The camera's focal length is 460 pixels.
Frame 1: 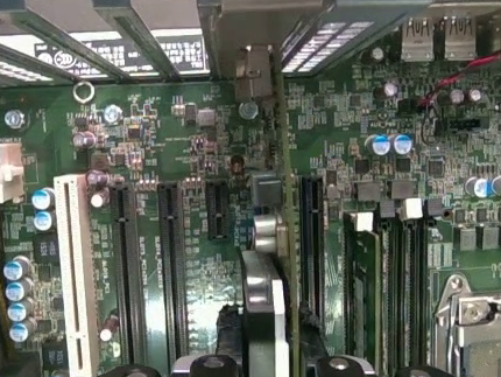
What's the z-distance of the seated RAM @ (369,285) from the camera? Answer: That's 18.3 centimetres.
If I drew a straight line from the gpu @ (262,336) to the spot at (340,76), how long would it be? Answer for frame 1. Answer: About 11.9 centimetres apart.
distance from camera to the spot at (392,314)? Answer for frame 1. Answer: 21.0 centimetres.
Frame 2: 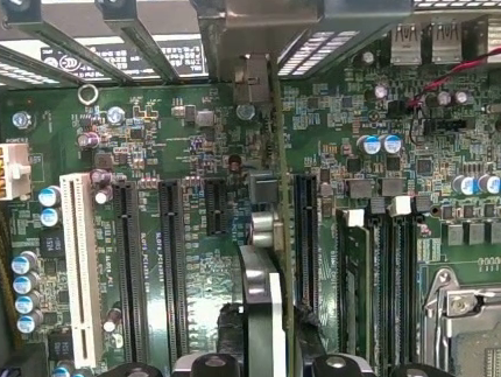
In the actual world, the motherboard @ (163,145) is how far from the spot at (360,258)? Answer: approx 10.0 centimetres
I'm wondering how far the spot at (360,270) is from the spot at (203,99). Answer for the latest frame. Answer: About 10.1 centimetres apart.
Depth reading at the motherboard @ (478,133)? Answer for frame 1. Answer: Maybe 20.5 centimetres.
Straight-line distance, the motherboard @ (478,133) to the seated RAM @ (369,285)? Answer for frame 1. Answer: Around 8.6 centimetres, point to point.
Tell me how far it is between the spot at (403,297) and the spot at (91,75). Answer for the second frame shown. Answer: The distance is about 17.0 centimetres.
